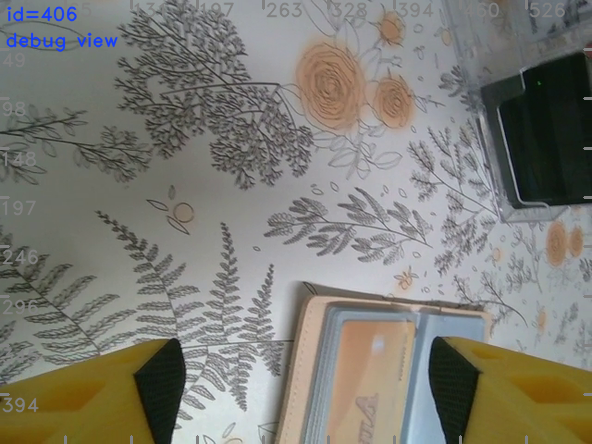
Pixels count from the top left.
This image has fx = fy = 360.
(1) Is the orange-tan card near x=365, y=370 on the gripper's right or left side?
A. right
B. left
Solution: A.
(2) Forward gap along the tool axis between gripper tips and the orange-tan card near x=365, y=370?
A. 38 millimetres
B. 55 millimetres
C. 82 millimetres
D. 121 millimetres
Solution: B.
